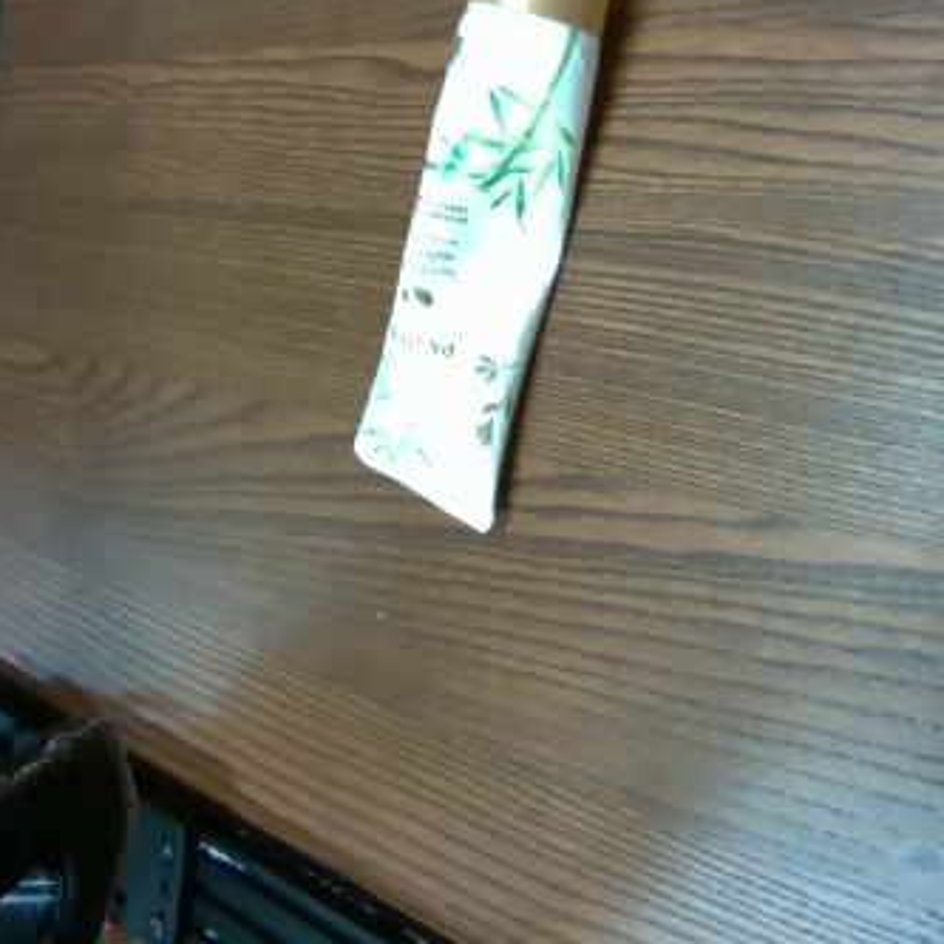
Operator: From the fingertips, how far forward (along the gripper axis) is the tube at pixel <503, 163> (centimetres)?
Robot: 26.0
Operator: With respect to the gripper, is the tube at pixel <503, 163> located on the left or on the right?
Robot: left
